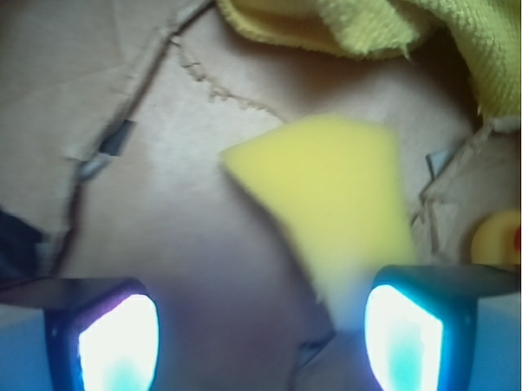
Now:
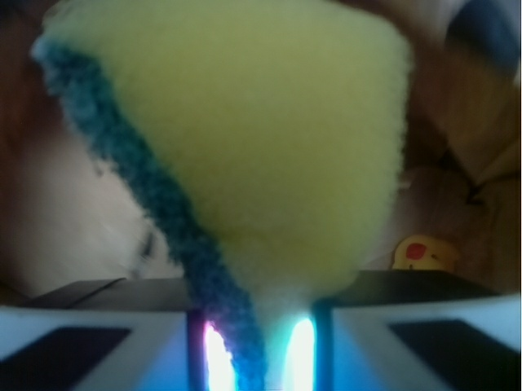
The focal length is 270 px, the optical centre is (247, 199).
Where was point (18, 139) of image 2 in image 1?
out of view
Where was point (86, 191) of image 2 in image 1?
[47, 39]
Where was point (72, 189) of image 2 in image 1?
[30, 35]
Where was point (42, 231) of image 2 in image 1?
out of view
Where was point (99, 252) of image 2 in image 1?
[34, 136]
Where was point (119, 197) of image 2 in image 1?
[90, 55]
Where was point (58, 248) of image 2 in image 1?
out of view
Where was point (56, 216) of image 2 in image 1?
out of view
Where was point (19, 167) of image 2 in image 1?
out of view
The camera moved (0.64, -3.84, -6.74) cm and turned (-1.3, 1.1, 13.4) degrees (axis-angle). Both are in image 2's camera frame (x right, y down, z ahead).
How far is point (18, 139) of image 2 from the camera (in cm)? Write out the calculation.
Match in image 1: out of view, so can't triangulate
Depth ~ 15.3 cm
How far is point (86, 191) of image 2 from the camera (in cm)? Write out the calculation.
Match in image 1: (47, 39)
Lens distortion: too large to triangulate
Depth ~ 15.8 cm
